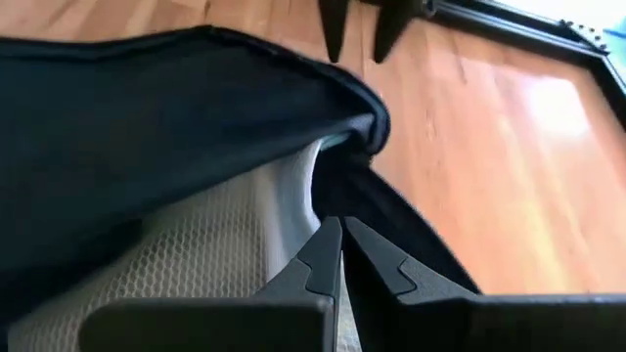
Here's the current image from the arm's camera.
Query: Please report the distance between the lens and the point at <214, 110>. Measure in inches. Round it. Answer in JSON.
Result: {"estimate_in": 9}
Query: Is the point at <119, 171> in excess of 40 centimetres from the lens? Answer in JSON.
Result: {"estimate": false}
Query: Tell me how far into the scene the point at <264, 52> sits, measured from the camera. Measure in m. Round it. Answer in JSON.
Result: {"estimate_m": 0.27}
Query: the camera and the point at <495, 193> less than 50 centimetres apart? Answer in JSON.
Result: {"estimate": true}
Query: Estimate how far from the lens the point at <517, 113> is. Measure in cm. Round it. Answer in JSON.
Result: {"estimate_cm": 37}
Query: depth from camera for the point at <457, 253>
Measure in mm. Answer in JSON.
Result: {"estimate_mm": 254}
